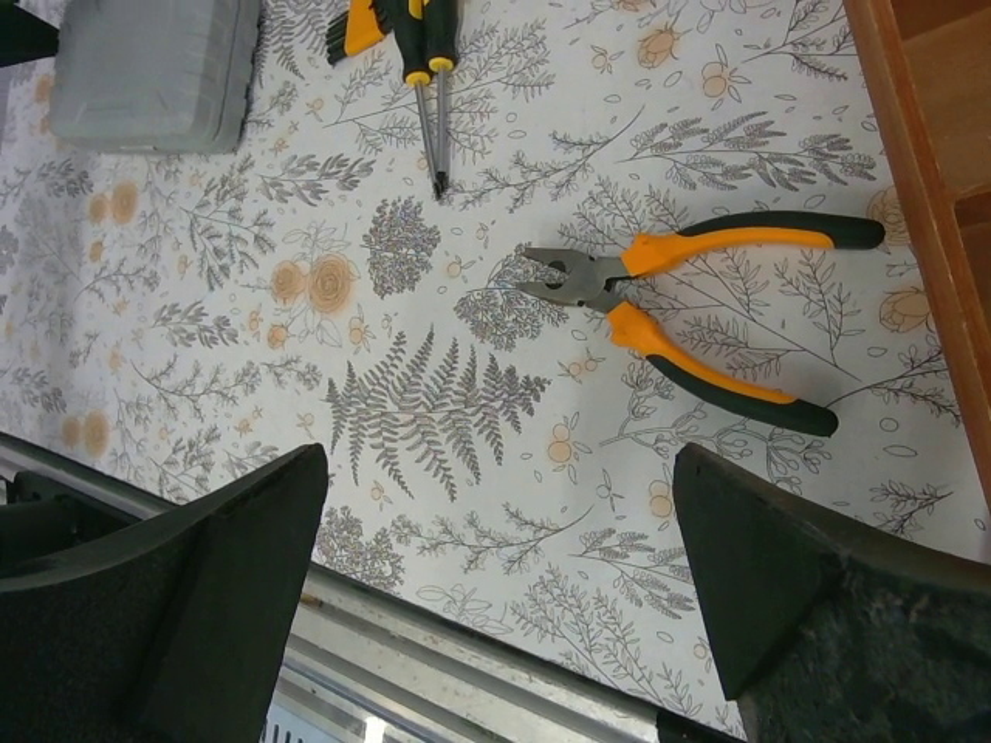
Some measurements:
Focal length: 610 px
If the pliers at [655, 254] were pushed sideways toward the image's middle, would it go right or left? left
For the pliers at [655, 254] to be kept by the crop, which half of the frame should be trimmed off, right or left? left
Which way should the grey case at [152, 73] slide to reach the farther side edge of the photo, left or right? right
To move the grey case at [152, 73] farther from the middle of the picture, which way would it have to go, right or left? left
